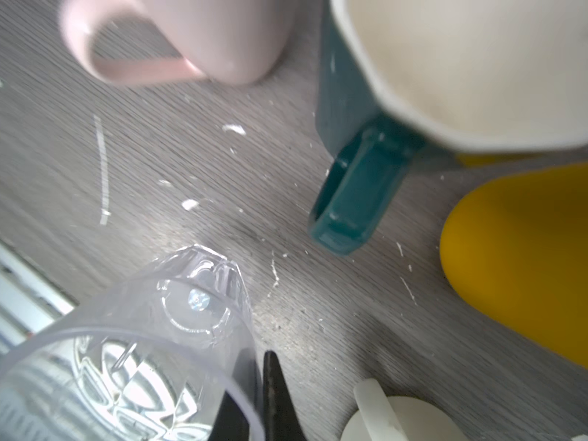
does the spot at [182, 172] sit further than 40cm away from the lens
no
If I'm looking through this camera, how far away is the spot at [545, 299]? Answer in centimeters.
10.9cm
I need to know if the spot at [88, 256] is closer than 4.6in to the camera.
no
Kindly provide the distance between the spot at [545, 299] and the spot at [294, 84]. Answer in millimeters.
162mm
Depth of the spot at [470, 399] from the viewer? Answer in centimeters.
18.6cm
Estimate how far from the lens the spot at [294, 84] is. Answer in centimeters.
17.3cm
